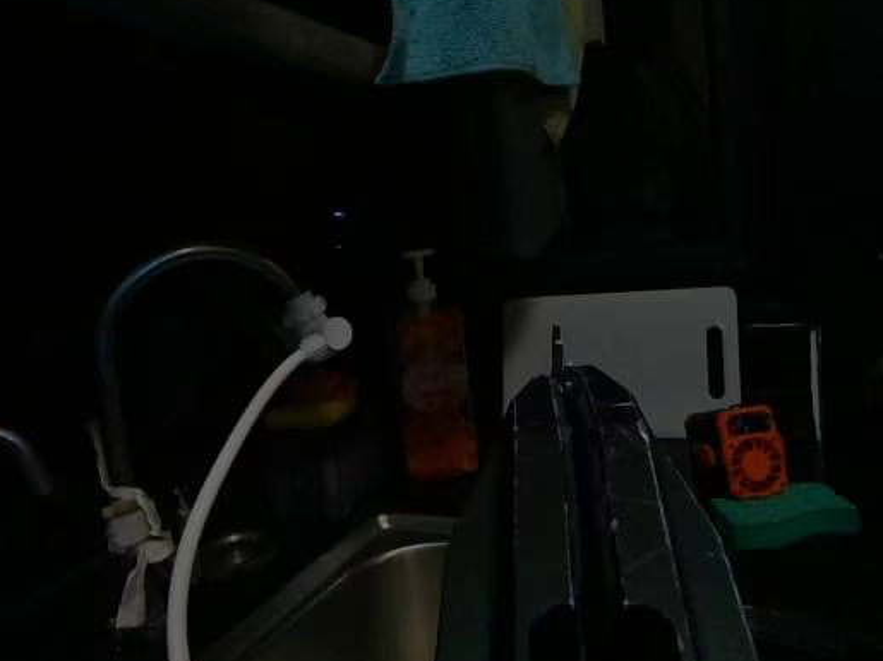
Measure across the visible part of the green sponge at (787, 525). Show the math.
Real size ≈ 4.4 cm
Edge pixels: (782, 494), (791, 543)
Size in pixels = sqrt((791 - 782)^2 + (543 - 494)^2) = 50 px
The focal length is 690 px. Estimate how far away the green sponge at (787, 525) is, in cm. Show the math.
Depth = focal length * real size / size in pixels = 690 * 4.4 / 50 = 60.7 cm
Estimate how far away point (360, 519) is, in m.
0.739
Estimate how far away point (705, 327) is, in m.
0.857
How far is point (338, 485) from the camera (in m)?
0.735
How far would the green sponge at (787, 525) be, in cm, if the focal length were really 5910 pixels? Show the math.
Depth = focal length * real size / size in pixels = 5910 * 4.4 / 50 = 520.1 cm
